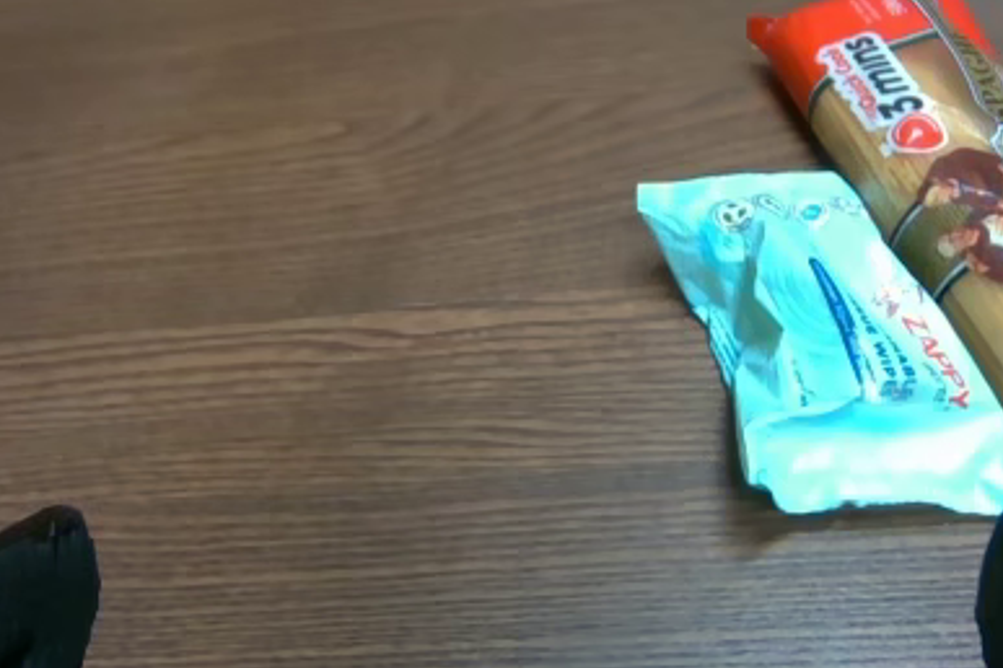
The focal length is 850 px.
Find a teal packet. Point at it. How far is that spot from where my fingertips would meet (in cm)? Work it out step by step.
Where the fingertips would meet: pixel (513, 557), depth ≈ 9.5 cm
Teal packet: pixel (872, 420), depth ≈ 23.4 cm
Forward = object depth - fingertip depth = 23.4 - 9.5 = 13.9 cm
Right of the fingertips ≈ 9.9 cm
Down from the fingertips ≈ 1.1 cm
Straight-line distance = √(forward² + right² + down²) = √(13.9² + 9.9² + 1.1²) = 17.1 cm
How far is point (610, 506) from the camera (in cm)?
24.9
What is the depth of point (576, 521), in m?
0.246
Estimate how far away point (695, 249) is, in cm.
28.5
